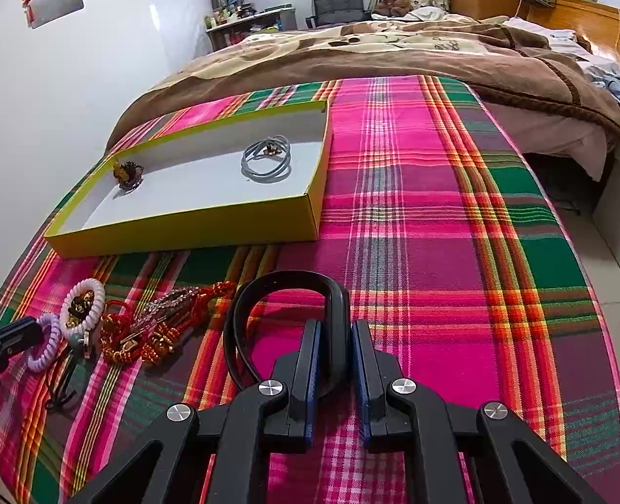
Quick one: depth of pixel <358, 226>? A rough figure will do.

It's roughly 18 cm from the lens.

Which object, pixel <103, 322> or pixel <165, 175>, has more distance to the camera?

Probably pixel <165, 175>.

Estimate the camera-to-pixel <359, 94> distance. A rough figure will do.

Around 34 cm.

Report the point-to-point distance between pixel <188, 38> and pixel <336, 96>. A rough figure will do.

They're about 246 cm apart.

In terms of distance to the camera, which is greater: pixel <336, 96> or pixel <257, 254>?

Looks like pixel <336, 96>.

